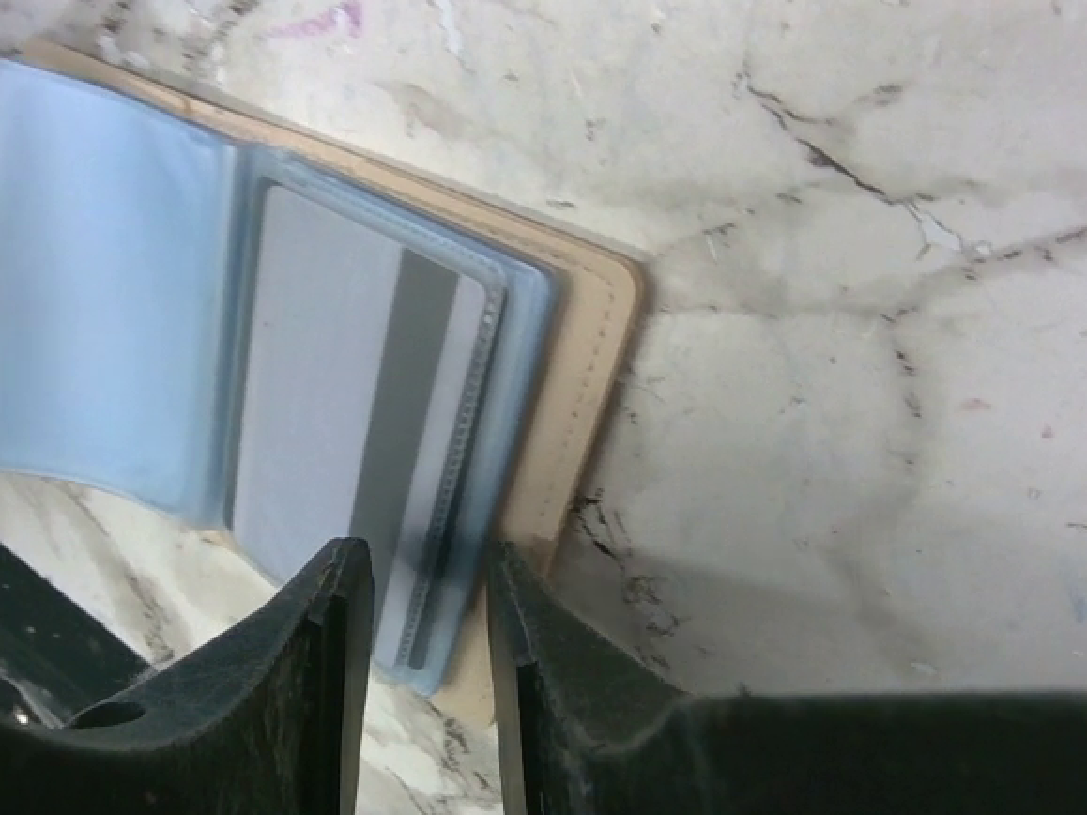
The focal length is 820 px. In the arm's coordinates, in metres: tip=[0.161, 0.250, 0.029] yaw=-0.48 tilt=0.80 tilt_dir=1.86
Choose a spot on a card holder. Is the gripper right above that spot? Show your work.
Card holder: at (260, 346)
Spot straight below the gripper: (442, 550)
Offset right in the picture ≈ -0.047 m
Offset up in the picture ≈ 0.033 m
Picture right, in the arm's axes = (cos(yaw), sin(yaw)) = (cos(-0.48), sin(-0.48)) = (0.887, -0.462)
Picture up, in the arm's axes = (-sin(yaw), cos(yaw)) = (0.462, 0.887)
Move = offset right × picture right + offset up × picture up = -0.047 × (0.887, -0.462) + 0.033 × (0.462, 0.887) = (-0.026, 0.051) m
Goal = tip + move = (0.161, 0.250) + (-0.026, 0.051) = (0.135, 0.301) m
Distance to move = √((-0.026)² + 0.051²) = 0.057 m
Lined up (within 0.02 m)? 0.057 ≥ 0.02, so no
